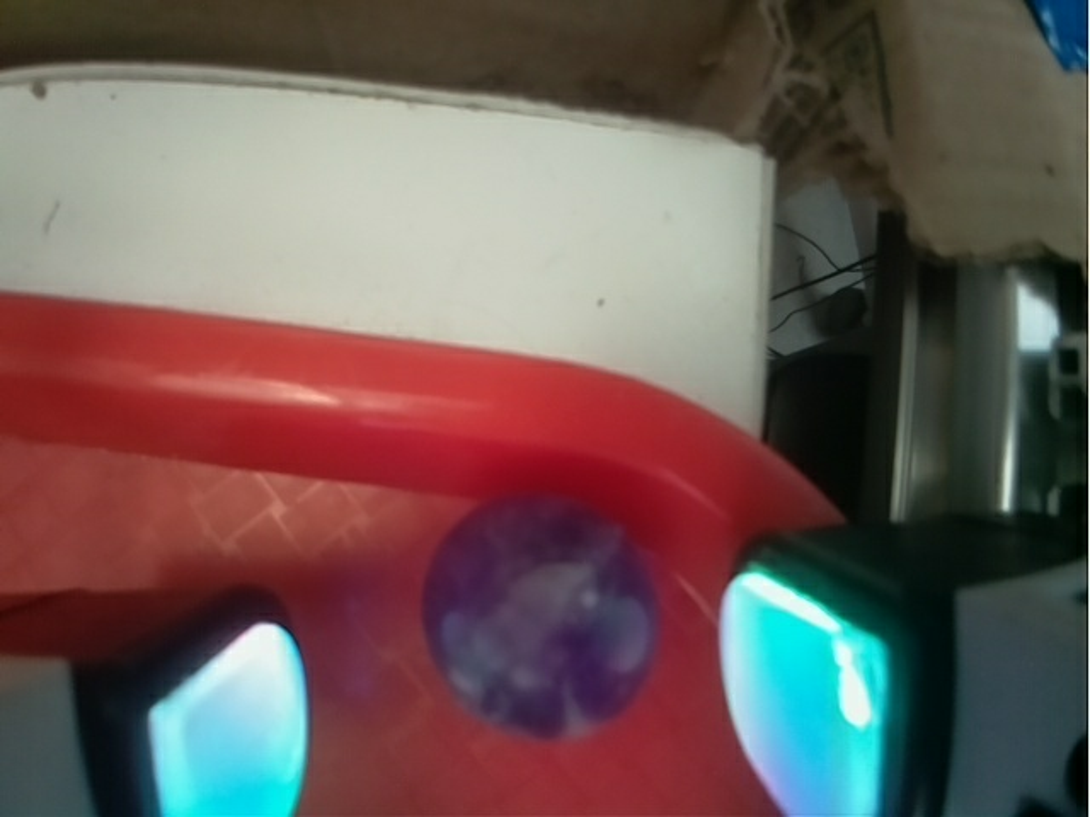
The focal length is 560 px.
<question>How far off is the ball from whoever took this picture?
Options: 3 cm | 6 cm | 11 cm</question>
<answer>6 cm</answer>
<question>1 cm of clearance, enough for the ball?
Options: No | Yes</question>
<answer>No</answer>
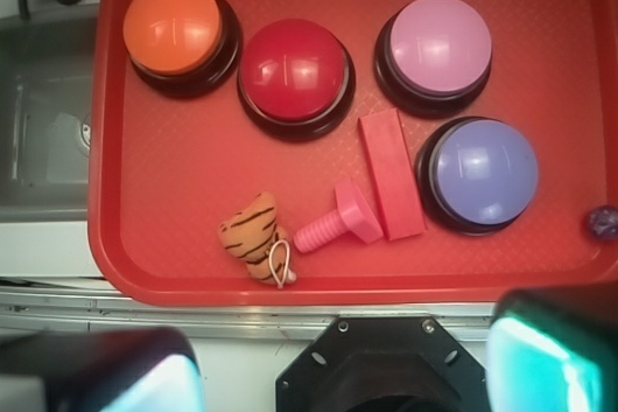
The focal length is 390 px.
<question>How far off is the red block from whoever took this picture?
Options: 15 cm | 28 cm</question>
<answer>28 cm</answer>
